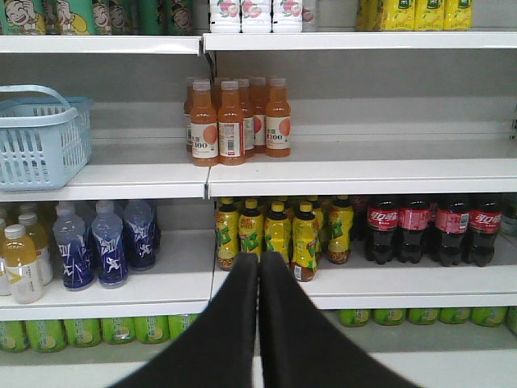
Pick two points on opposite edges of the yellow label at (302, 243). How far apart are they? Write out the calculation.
Physical size ≈ 5.6 cm
Endpoints: (293, 243), (316, 243)
Size in the image = 316 − 293 = 23 px
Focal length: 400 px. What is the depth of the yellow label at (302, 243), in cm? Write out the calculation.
Depth = focal length × physical size ÷ size in the image = 400 × 5.6 ÷ 23 = 97.4 cm
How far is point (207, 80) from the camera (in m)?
0.935
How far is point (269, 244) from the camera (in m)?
1.002
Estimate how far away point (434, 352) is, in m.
1.147
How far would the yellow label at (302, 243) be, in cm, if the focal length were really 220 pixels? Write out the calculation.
Depth = focal length × physical size ÷ size in the image = 220 × 5.6 ÷ 23 = 53.6 cm
